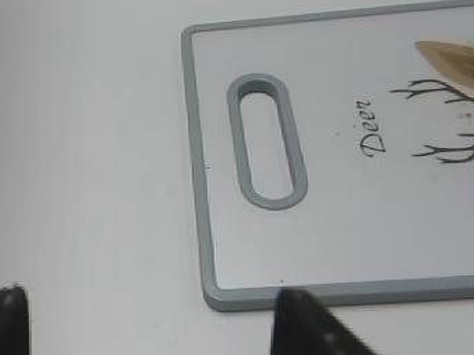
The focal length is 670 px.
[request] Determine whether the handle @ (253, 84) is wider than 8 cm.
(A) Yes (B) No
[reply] B
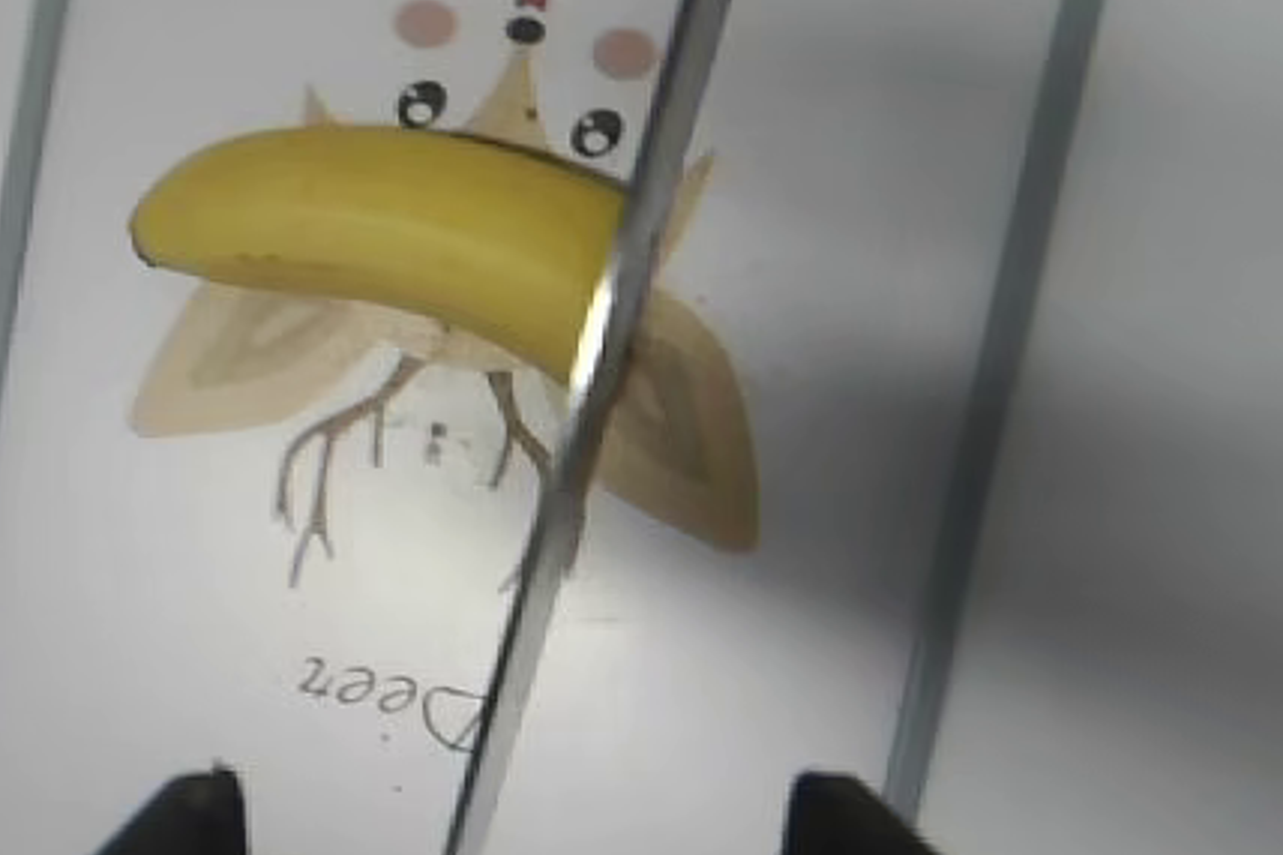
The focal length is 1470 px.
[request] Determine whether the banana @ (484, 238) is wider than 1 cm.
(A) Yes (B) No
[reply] A
